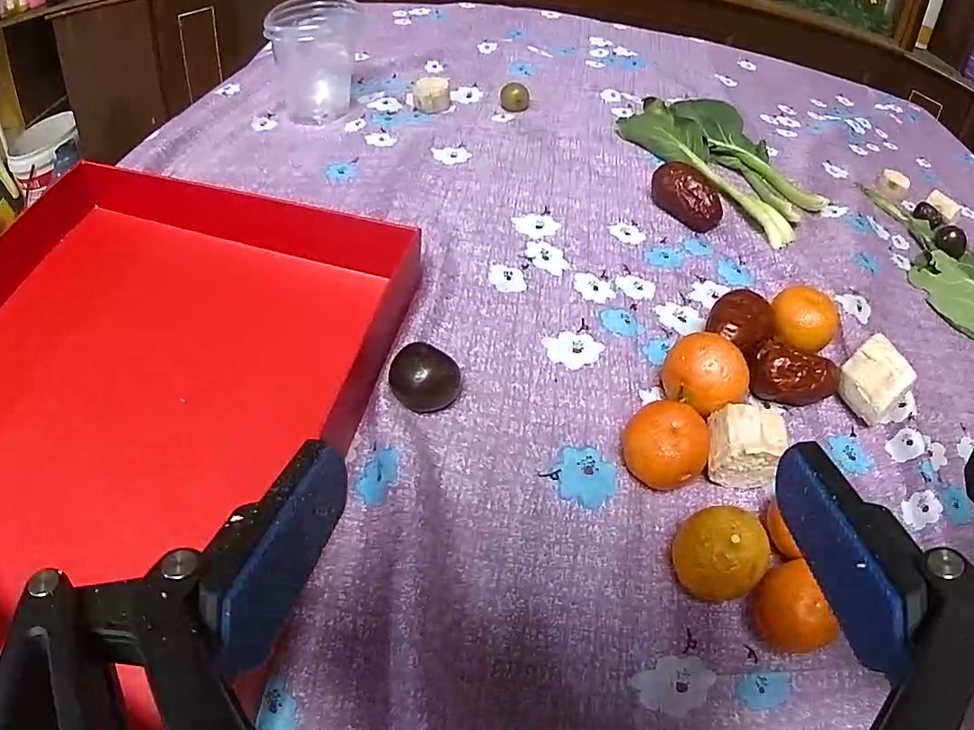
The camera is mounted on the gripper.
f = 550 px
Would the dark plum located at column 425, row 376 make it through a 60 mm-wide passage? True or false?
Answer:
true
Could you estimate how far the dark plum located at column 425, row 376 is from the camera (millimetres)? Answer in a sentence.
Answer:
Measured from the camera, the dark plum located at column 425, row 376 is 207 mm away.
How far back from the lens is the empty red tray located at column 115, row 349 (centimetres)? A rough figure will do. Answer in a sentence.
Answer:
The empty red tray located at column 115, row 349 appears at a camera distance of 19 cm.
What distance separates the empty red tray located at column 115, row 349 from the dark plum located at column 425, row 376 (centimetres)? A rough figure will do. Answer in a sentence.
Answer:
The Euclidean distance from the empty red tray located at column 115, row 349 to the dark plum located at column 425, row 376 measures 16 cm.
